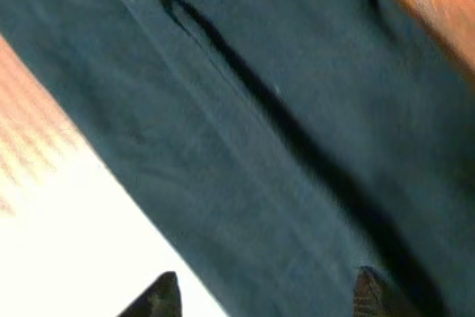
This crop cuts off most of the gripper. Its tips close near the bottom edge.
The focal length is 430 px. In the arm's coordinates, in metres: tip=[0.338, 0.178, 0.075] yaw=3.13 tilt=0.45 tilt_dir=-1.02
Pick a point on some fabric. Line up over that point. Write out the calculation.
Fabric: pixel (282, 117)
Spot straight below the gripper: (316, 223)
Error right in the picture ≈ -0.016 m
Error up in the picture ≈ 0.044 m
Picture right, in the arm's axes = (cos(yaw), sin(yaw)) = (cos(3.13), sin(3.13)) = (-1.000, 0.012)
Picture up, in the arm's axes = (-sin(yaw), cos(yaw)) = (-0.012, -1.000)
Move = error right * picture right + error up * picture up = -0.016 * (-1.000, 0.012) + 0.044 * (-0.012, -1.000) = (0.015, -0.044) m
New position = tip + move = (0.338, 0.178) + (0.015, -0.044) = (0.353, 0.134) m
Distance to move = sqrt(0.015^2 + (-0.044)^2) = 0.046 m
Lined up before moving (within 0.02 m)? 0.046 >= 0.02, so no
